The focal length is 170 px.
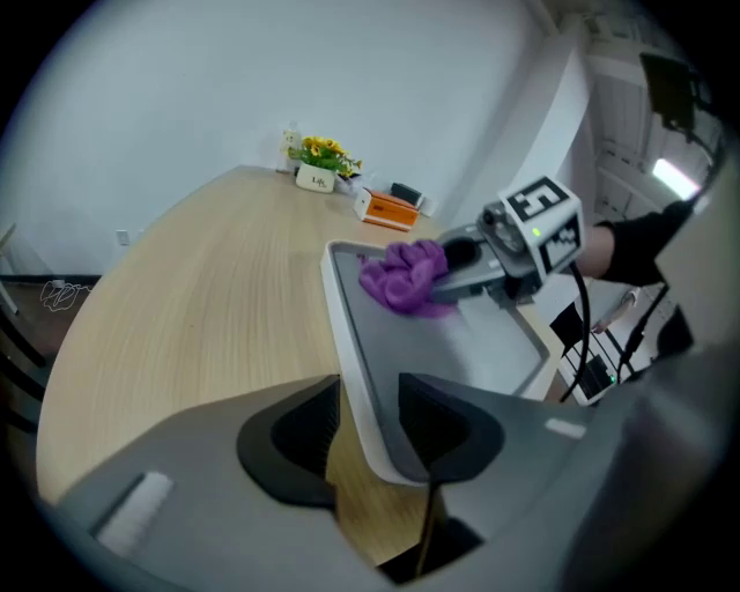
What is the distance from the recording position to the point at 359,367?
0.374 ft

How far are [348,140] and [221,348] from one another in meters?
0.894

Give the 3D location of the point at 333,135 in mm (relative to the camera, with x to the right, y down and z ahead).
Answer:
(-157, -684, 592)

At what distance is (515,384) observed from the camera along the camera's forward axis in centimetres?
17.9

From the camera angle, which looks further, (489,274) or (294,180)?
(294,180)

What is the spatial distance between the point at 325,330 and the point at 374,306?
0.194 ft

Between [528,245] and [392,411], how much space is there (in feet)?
0.567

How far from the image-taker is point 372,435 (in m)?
0.091

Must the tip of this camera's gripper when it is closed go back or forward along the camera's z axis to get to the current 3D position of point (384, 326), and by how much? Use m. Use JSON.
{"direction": "forward", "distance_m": 0.066}

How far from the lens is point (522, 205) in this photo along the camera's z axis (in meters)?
0.127

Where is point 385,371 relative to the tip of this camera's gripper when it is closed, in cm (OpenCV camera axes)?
(0.5, 1.2, 2.8)

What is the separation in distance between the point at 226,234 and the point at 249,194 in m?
0.207

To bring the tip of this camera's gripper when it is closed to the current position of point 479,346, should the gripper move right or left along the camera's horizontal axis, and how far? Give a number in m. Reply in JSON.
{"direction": "right", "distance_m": 0.141}

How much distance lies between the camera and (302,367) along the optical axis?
0.127 m

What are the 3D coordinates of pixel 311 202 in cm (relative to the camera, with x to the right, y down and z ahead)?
(-15.0, -23.6, 40.9)

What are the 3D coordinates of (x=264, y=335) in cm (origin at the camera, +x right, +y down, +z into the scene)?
(-9.0, 3.6, 13.3)

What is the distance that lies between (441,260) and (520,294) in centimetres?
9.7

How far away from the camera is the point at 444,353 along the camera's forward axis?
179 millimetres

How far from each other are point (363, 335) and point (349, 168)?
572mm

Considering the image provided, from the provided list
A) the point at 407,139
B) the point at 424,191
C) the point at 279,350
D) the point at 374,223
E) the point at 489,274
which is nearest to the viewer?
the point at 279,350

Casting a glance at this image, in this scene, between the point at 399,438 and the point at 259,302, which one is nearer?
the point at 399,438

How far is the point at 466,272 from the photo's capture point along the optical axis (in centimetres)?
17.0

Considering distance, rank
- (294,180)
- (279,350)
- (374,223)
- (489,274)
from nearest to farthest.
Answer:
(279,350) < (489,274) < (374,223) < (294,180)

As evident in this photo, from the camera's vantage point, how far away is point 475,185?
0.976 m

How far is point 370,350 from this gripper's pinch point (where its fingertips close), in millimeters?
39

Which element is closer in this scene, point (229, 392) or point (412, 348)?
point (229, 392)

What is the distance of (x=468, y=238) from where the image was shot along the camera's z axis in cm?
19.1
